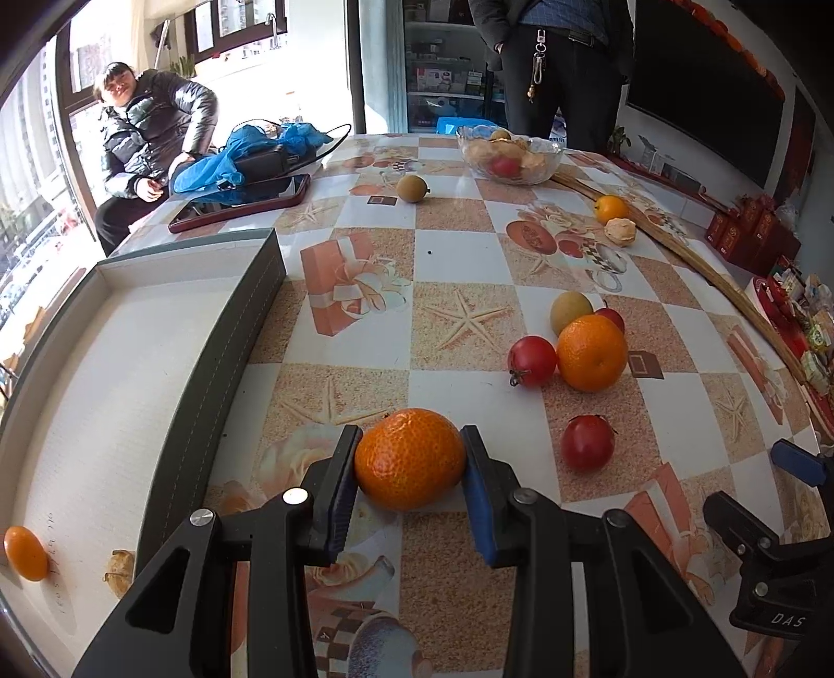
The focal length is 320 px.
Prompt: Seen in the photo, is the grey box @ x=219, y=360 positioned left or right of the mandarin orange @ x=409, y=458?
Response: Left.

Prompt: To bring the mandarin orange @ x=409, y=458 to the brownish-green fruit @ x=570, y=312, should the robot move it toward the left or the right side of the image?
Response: Right.

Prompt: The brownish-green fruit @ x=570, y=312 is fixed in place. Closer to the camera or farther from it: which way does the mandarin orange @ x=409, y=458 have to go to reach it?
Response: Farther.

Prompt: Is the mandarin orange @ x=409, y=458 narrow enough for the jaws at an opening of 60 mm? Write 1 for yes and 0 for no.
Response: 1

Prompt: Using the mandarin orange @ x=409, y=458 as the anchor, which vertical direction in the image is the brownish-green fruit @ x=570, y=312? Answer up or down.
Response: Up.

